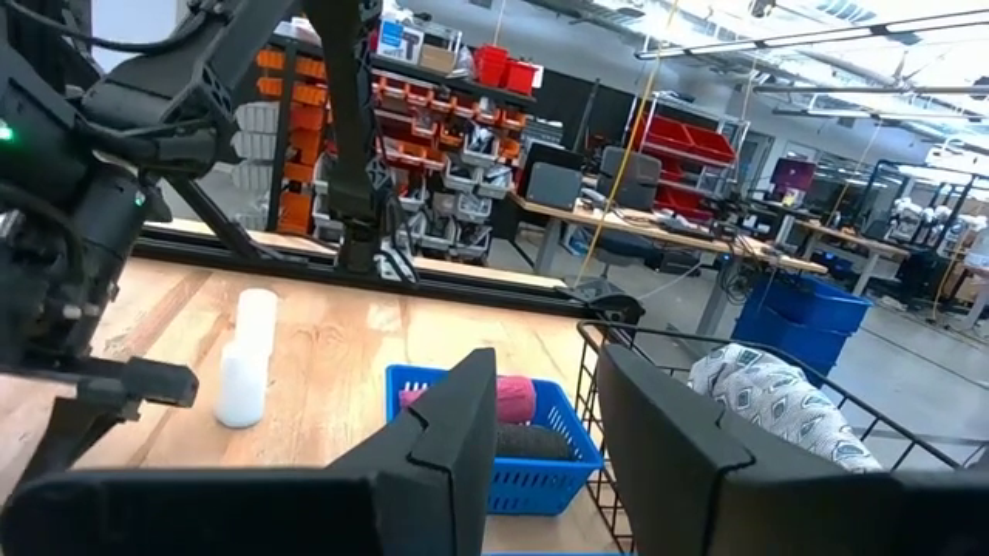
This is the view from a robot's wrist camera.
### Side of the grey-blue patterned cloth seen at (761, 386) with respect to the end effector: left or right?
right

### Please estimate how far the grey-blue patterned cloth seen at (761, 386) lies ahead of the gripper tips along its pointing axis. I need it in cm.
23.7

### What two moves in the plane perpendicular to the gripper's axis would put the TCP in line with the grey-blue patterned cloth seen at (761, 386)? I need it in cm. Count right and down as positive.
(19.1, 15.7)

